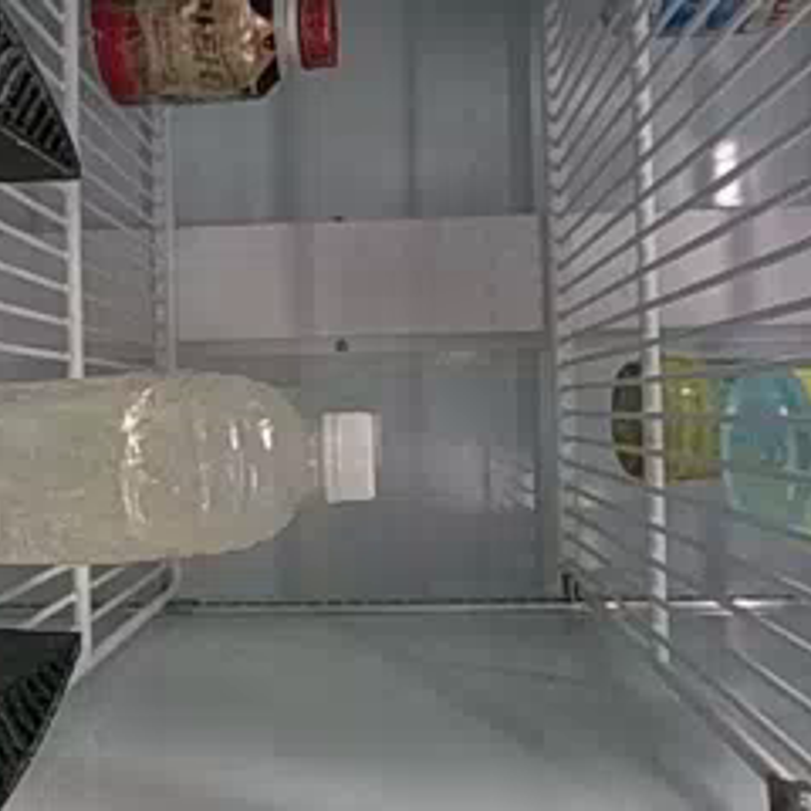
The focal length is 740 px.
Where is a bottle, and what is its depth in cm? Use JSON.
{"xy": [130, 468], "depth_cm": 22.6}
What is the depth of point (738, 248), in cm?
50.9
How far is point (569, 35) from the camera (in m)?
0.480
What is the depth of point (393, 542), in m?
0.549
